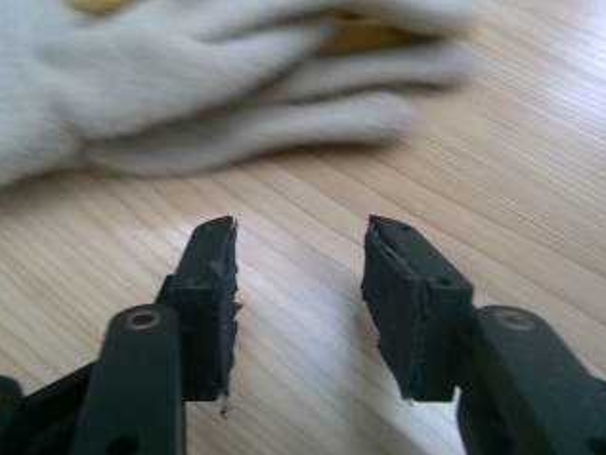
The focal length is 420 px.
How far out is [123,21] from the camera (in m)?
0.114

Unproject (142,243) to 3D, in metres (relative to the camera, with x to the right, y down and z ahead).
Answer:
(-0.052, 0.005, 0.129)

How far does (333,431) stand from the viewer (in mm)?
106

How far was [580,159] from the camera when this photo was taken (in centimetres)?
14.6

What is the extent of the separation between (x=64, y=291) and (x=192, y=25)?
0.089 m

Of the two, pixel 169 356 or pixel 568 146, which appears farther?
pixel 568 146

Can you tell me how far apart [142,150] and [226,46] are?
0.044 metres

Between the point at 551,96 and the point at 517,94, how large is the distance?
1.2cm

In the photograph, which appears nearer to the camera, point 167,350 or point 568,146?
point 167,350

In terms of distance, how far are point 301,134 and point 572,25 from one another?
0.414 ft

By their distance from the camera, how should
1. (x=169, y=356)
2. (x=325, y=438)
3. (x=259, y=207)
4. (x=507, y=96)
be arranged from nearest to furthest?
(x=169, y=356), (x=325, y=438), (x=259, y=207), (x=507, y=96)

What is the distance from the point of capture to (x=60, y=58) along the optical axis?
0.114 metres

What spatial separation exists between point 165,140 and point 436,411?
0.114m

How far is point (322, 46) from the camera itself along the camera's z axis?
145 mm

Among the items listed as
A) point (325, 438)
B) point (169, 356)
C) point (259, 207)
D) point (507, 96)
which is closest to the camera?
point (169, 356)

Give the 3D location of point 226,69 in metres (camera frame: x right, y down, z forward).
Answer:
(-0.023, -0.047, 0.123)

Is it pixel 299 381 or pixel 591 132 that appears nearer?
pixel 299 381

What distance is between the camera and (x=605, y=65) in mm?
168

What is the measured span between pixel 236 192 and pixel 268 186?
0.011 metres

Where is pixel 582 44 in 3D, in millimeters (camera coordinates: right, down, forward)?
(110, -72, 174)

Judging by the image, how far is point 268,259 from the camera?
0.127 meters

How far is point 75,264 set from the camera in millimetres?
125

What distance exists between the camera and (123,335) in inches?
2.46
